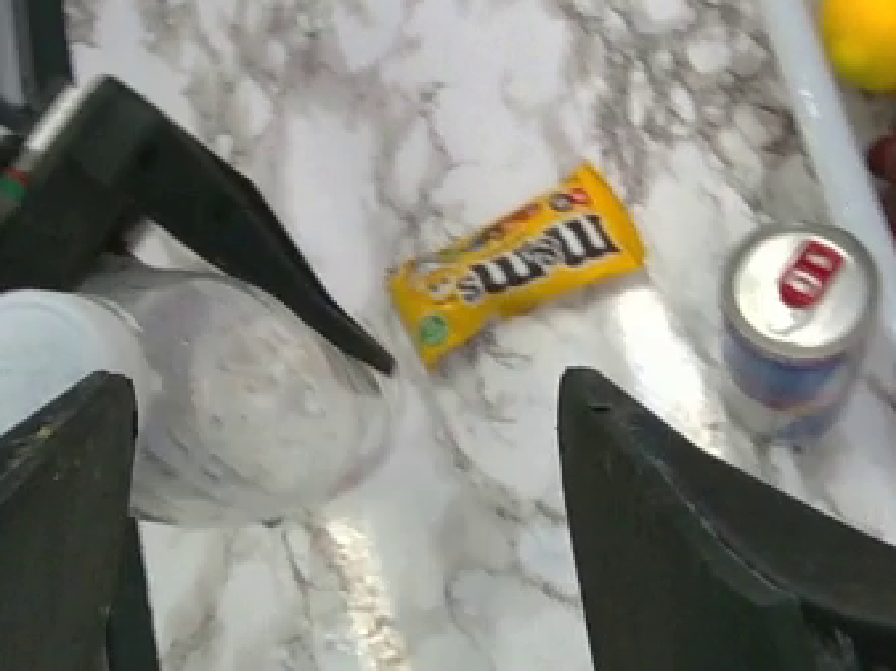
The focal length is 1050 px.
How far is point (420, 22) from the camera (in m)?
0.61
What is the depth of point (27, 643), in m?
0.10
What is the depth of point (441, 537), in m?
0.49
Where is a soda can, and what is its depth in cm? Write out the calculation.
Location: (801, 319)
Endpoints: (722, 331), (870, 331)
Apparent size = 870 - 722 = 148 px
Actual size ~ 4.7 cm
Depth = focal length * actual size / apparent size = 1050 * 4.7 / 148 = 33.3 cm
